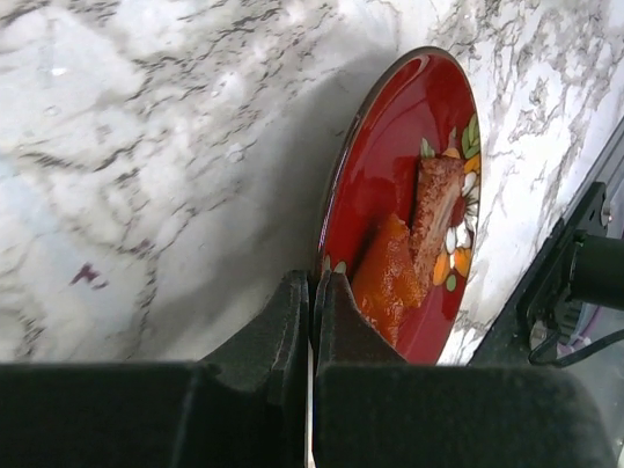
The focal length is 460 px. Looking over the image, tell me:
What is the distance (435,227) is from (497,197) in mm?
119

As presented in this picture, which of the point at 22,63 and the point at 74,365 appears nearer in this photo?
the point at 74,365

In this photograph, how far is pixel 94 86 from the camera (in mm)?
128

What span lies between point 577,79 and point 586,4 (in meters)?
0.062

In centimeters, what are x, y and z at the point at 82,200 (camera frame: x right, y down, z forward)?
(-6.5, -0.9, 13.1)

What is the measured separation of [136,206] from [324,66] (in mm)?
94

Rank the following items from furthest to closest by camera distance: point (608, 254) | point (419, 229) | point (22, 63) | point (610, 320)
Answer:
point (610, 320)
point (608, 254)
point (419, 229)
point (22, 63)

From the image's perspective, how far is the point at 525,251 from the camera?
13.80 inches

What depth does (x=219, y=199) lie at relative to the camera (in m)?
0.160

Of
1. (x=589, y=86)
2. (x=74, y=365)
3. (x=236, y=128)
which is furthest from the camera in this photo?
(x=589, y=86)

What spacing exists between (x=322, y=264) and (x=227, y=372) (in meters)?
0.068

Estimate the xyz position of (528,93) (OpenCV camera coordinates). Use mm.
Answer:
(155, -101, 314)

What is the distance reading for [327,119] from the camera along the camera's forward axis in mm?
188

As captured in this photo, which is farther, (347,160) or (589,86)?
(589,86)

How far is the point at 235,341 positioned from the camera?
3.53 inches

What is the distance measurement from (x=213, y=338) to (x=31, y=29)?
109mm

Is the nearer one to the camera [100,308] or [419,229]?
[100,308]

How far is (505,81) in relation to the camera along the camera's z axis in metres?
0.288

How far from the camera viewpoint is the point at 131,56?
0.438 ft

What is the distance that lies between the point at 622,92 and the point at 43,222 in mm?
559

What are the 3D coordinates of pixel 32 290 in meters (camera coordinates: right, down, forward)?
(-0.075, 0.015, 0.126)

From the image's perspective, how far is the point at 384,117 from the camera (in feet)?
0.558

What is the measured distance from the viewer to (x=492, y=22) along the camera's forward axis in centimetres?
26.6
